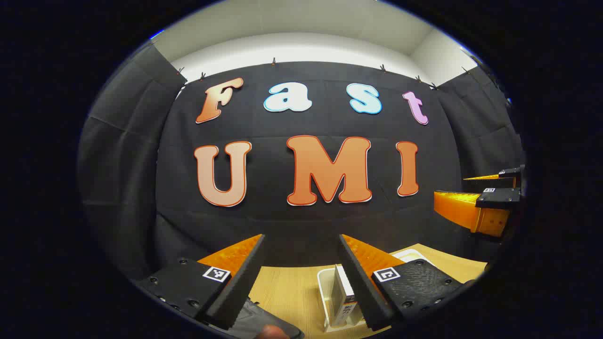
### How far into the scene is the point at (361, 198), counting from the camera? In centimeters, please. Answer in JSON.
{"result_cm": 62}

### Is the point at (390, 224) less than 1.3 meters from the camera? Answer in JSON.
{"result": true}

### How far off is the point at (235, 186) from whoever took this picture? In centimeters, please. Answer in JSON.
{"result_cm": 62}

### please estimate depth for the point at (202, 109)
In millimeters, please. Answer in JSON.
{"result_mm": 640}

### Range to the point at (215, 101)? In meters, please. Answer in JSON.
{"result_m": 0.64}

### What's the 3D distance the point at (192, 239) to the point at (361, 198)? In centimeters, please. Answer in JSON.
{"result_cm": 93}

